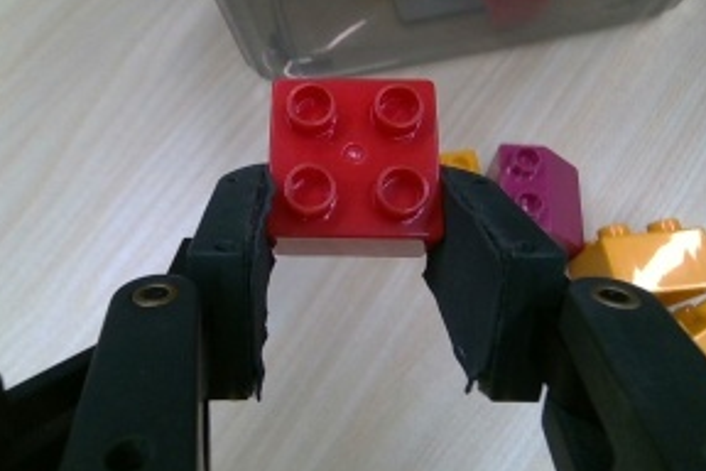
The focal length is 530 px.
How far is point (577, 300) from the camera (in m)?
0.069
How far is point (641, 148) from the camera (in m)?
0.211
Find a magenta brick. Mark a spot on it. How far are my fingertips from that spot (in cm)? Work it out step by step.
Where the fingertips would meet: pixel (351, 219), depth ≈ 11.4 cm
Magenta brick: pixel (535, 177), depth ≈ 18.0 cm
Ahead = object depth − fingertip depth = 18.0 − 11.4 = 6.6 cm
Right of the fingertips ≈ 6.8 cm
Down from the fingertips ≈ -1.0 cm
Total distance = √(ahead² + right² + down²) = √(6.6² + 6.8² + (-1.0)²) = 9.5 cm
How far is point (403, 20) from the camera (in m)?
0.200
